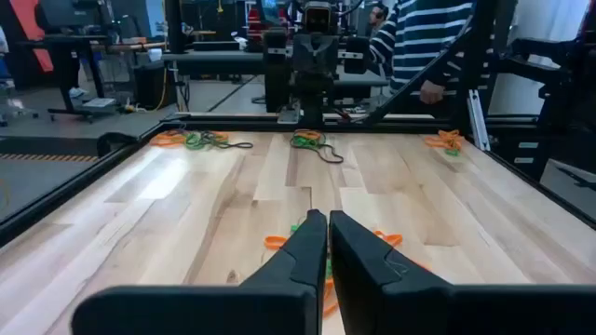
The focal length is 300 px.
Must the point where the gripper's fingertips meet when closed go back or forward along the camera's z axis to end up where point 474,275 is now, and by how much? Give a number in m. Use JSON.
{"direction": "forward", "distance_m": 0.202}

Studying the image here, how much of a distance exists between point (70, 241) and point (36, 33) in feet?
16.017

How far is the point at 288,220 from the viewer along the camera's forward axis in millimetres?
403

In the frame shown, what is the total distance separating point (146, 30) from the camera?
4.090 meters

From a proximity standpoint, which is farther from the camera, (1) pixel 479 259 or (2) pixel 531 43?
(2) pixel 531 43

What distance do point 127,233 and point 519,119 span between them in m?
0.884

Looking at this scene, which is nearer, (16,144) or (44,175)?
(44,175)

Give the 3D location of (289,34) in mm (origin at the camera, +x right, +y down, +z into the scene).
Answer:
(-23, -279, 617)

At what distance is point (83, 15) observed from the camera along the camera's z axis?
347.8cm

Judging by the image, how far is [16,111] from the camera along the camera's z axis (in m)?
3.562

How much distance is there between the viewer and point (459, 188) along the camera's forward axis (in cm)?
48.3

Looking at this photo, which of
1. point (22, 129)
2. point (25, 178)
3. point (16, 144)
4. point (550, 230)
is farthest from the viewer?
point (22, 129)

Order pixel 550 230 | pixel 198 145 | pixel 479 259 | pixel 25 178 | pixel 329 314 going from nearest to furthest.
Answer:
pixel 329 314, pixel 479 259, pixel 550 230, pixel 198 145, pixel 25 178

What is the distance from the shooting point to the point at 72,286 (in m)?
0.296

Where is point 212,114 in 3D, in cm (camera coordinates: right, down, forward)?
(-23.8, -15.1, 81.7)

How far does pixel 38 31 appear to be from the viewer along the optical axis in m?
3.707

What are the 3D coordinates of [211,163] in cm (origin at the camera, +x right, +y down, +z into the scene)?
(-16.6, -1.4, 56.6)

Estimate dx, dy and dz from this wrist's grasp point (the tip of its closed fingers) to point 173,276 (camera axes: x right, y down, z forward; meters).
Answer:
(-0.141, 0.091, 0.201)

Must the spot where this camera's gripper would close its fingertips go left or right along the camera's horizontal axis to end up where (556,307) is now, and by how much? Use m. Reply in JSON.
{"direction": "right", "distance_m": 0.020}

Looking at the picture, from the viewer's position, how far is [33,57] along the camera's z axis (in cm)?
403.0

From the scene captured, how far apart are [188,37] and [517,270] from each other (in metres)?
1.196

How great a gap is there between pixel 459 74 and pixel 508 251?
0.472m

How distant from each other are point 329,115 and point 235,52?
52.0 centimetres

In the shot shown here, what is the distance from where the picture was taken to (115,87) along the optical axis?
413.7 cm

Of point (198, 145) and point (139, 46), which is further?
point (139, 46)

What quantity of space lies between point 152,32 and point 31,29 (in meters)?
1.365

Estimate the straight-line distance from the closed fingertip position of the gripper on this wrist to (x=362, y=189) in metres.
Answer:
0.380
